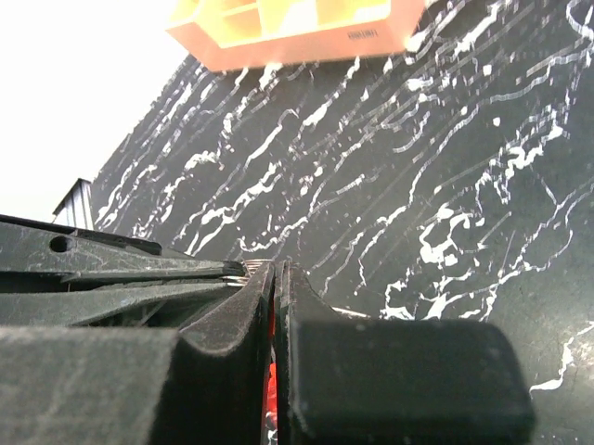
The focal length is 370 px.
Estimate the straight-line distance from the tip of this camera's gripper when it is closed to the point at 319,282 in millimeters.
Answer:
143

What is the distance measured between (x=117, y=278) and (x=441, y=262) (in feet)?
0.620

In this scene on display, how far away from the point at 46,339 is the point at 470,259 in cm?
23.4

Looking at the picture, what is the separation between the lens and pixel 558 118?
227mm

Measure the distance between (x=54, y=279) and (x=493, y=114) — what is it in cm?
28.2

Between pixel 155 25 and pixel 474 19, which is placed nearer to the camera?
pixel 474 19

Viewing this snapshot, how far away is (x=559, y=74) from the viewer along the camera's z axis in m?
0.237

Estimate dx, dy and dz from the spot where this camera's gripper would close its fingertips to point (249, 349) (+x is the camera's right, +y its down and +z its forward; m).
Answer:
(-0.001, 0.007, -0.079)

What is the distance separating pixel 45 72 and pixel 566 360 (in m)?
0.730

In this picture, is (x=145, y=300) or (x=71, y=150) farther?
(x=71, y=150)

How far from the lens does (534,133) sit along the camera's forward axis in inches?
9.16

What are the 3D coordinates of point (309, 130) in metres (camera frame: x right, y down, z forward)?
(0.012, -0.095, 0.363)

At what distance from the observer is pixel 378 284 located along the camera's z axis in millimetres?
257

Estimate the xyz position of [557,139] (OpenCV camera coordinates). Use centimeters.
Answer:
(16.0, -5.3, 22.3)

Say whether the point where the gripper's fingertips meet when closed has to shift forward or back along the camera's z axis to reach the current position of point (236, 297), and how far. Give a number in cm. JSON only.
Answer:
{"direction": "back", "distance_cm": 4.7}

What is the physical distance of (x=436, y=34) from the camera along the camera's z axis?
31.2 centimetres

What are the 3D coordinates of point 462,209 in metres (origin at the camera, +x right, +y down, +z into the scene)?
(0.109, -0.011, 0.241)

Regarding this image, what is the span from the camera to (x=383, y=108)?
316mm

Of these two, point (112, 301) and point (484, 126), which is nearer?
point (112, 301)

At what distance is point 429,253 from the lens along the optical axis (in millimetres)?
244

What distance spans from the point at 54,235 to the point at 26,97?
22.42 inches

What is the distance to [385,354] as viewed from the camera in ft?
0.107

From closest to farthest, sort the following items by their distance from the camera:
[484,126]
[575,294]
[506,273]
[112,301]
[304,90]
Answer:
1. [112,301]
2. [575,294]
3. [506,273]
4. [484,126]
5. [304,90]

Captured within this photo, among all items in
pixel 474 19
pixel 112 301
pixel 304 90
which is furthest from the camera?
pixel 304 90

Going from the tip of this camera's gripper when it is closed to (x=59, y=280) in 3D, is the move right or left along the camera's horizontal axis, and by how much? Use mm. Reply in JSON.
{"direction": "left", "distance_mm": 98}

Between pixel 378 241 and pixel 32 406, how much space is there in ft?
0.833

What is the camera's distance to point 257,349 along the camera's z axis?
0.086 meters
